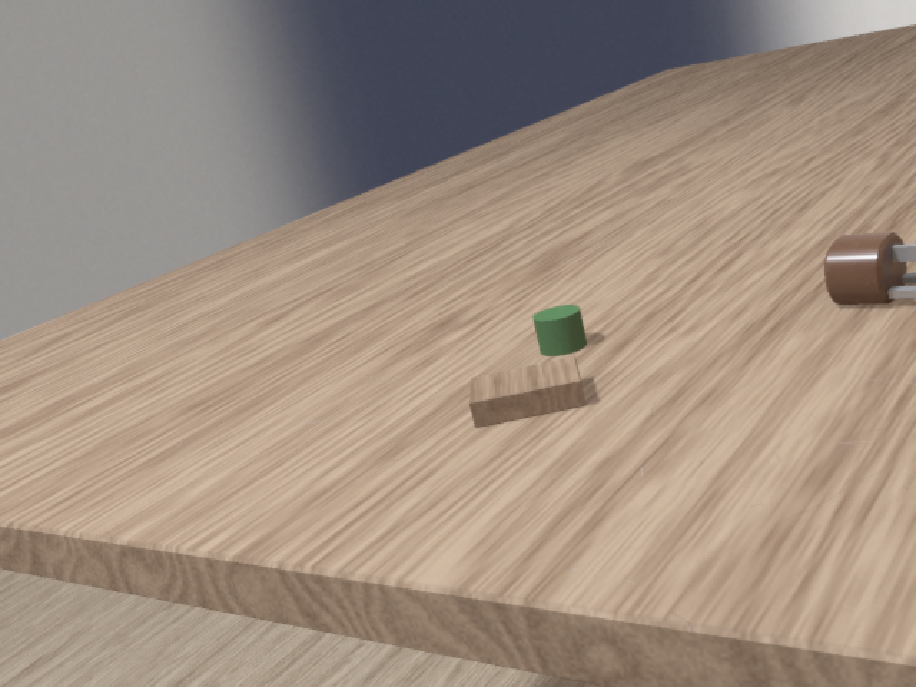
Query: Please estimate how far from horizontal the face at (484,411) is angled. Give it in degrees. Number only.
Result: 90
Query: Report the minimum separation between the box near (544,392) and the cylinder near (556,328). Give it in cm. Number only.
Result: 4.8
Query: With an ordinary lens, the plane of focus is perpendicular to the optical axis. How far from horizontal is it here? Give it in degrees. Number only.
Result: 74
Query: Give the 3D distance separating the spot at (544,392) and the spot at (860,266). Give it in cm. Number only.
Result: 17.5
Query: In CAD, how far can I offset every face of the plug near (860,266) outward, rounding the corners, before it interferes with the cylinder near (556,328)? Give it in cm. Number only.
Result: 12.9
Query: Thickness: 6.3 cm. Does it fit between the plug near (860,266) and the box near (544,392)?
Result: Yes.
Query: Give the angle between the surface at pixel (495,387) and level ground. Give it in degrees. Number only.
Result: 0
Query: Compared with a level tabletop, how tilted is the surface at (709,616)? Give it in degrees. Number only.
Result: 0
